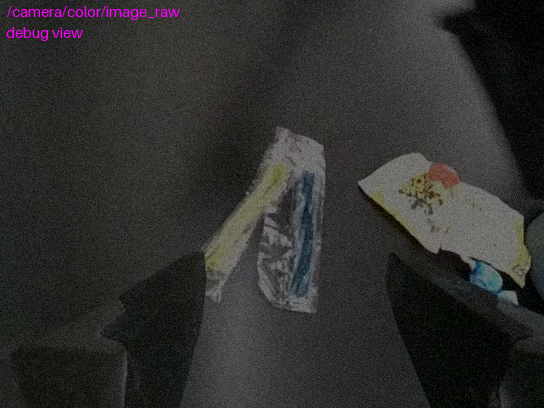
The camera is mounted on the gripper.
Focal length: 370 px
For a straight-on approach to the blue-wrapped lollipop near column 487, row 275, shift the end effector 0.158m right and 0.088m down.
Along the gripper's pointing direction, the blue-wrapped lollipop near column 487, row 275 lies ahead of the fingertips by 0.139m.
